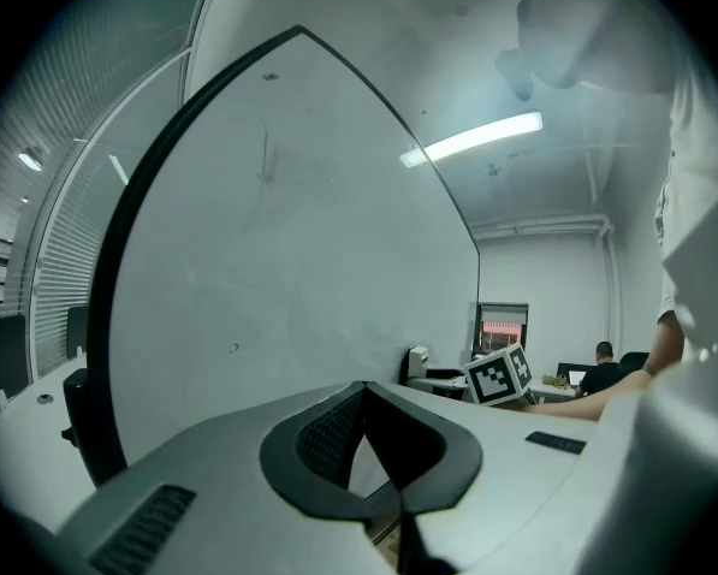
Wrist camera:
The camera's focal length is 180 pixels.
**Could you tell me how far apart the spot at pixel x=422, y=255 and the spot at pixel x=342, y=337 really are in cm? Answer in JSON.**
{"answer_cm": 26.4}

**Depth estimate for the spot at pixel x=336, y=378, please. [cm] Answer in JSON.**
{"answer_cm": 21.1}

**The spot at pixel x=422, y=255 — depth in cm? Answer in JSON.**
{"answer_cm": 38.2}

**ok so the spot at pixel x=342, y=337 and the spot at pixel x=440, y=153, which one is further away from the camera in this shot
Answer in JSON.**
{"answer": "spot at pixel x=440, y=153"}

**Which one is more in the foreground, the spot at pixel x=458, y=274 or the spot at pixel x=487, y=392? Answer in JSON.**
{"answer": "spot at pixel x=487, y=392"}

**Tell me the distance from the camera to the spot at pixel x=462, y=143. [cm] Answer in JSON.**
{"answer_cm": 126.1}

